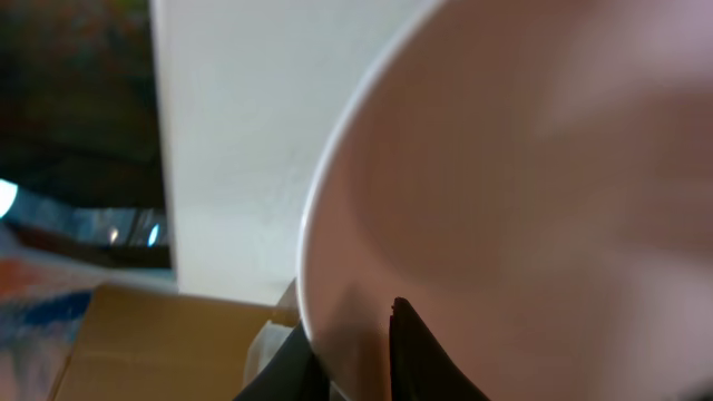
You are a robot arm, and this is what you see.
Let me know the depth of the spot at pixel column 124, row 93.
Somewhere near 154.3 centimetres.

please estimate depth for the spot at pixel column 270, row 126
About 59.8 centimetres.

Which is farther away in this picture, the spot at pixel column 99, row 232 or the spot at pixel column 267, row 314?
That's the spot at pixel column 267, row 314.

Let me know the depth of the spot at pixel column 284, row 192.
Somewhere near 75.5 centimetres.

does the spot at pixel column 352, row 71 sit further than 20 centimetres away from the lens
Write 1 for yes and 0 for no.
1

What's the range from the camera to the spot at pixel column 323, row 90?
About 53.5 centimetres.

